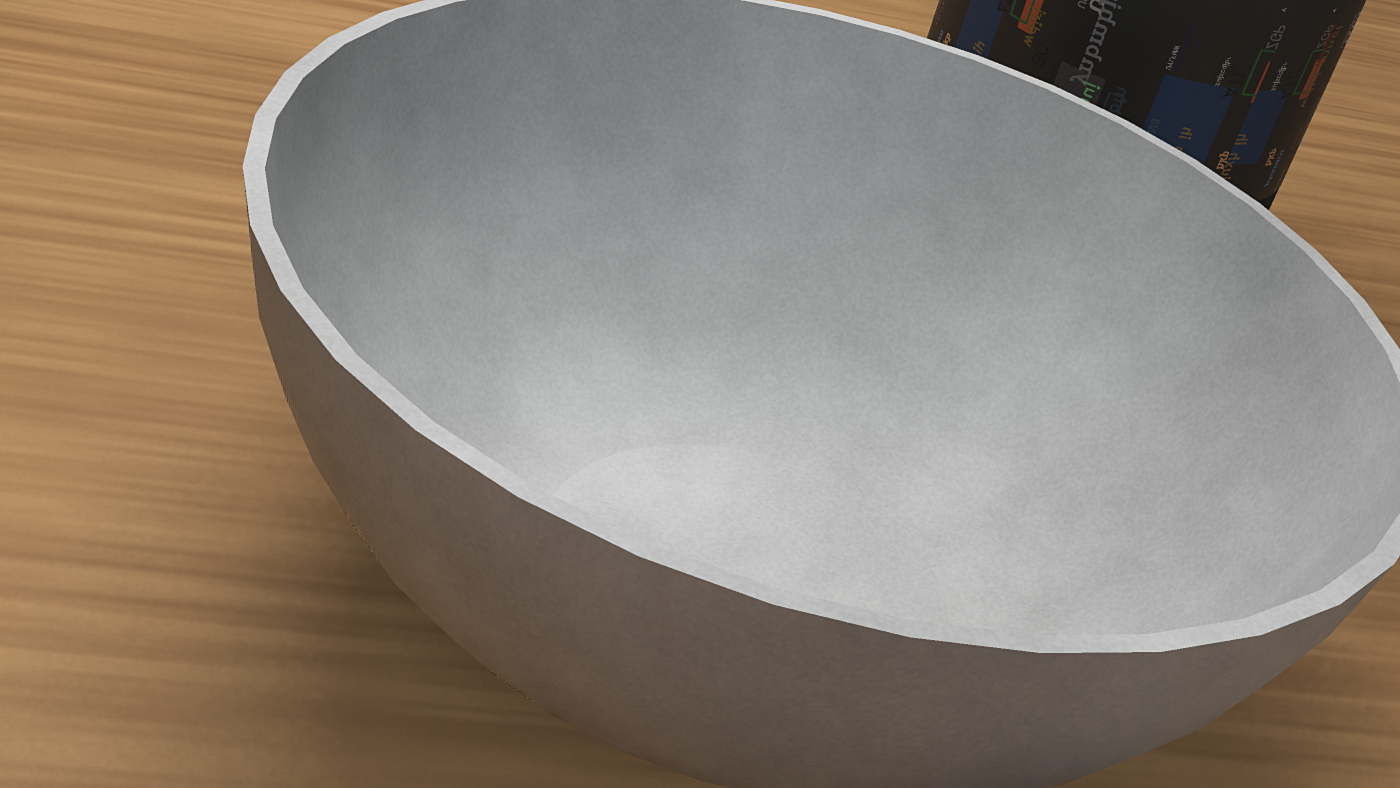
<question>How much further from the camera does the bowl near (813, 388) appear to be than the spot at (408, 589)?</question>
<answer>About 10.8 centimeters.</answer>
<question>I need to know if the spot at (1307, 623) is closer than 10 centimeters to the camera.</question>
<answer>Nope.</answer>
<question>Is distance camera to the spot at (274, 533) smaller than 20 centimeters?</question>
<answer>Nope.</answer>
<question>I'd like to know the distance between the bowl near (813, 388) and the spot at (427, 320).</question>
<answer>About 7.9 centimeters.</answer>
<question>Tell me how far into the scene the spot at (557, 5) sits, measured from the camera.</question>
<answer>About 33.4 centimeters.</answer>
